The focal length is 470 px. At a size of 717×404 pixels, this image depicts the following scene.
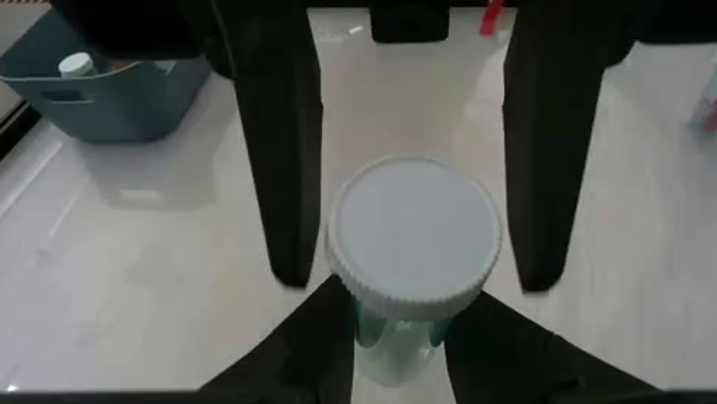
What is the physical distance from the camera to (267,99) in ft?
0.27

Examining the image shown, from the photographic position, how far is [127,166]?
40.6cm

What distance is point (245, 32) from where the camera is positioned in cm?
8.4

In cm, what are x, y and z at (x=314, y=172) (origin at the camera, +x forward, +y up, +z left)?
(9.2, 0.6, 0.9)

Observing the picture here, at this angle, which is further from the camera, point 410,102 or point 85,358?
point 410,102

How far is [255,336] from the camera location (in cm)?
29.0

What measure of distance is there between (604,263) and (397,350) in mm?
243

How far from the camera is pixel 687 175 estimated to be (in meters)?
0.32

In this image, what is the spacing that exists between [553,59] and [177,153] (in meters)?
0.38

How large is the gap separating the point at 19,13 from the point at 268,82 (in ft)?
11.14

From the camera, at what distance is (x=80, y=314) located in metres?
0.32

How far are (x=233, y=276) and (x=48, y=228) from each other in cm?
17.3

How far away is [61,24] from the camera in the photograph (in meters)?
0.45

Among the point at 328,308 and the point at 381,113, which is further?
the point at 381,113

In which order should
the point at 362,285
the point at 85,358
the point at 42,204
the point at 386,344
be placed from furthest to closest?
the point at 42,204, the point at 85,358, the point at 386,344, the point at 362,285

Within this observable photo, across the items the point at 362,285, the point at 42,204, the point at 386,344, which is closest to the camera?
the point at 362,285

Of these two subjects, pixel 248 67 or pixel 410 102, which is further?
pixel 410 102

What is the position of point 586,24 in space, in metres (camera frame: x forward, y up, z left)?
(0.078, 0.029, -0.038)

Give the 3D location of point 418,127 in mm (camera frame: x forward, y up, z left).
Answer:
(387, 60, -49)

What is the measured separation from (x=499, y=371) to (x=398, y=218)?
28 millimetres

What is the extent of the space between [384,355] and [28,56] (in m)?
0.47

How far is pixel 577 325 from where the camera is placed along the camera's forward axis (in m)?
0.27

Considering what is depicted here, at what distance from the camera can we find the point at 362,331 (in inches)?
3.62
